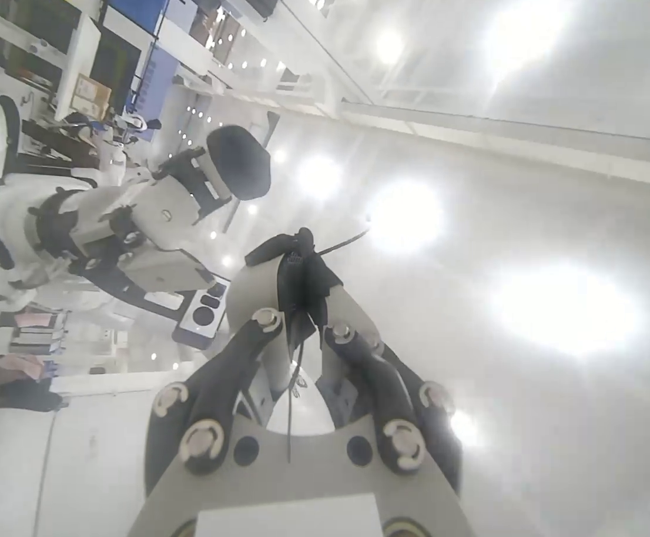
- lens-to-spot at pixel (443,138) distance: 10.4 feet
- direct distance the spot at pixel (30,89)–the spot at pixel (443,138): 14.3 feet
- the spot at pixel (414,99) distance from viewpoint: 11.6 feet
